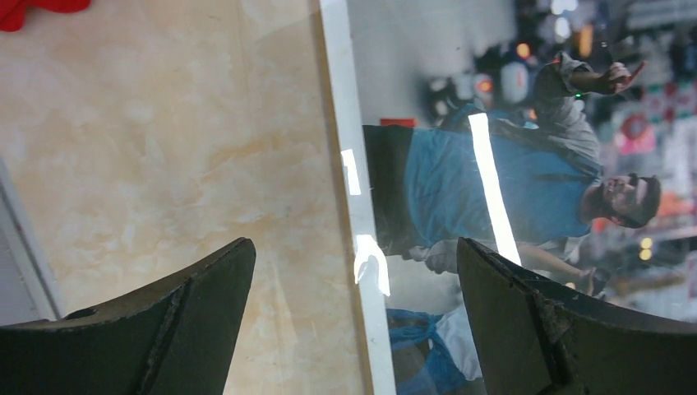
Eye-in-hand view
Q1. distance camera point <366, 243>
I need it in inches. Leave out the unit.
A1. 9.6

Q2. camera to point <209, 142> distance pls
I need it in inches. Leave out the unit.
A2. 8.9

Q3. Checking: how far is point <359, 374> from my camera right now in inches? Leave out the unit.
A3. 10.2

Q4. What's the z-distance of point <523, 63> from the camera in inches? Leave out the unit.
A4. 9.2

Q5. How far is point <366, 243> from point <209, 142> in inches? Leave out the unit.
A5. 4.8

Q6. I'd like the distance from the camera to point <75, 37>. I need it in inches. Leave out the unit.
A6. 8.3

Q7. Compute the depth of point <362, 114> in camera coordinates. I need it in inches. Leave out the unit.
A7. 9.0

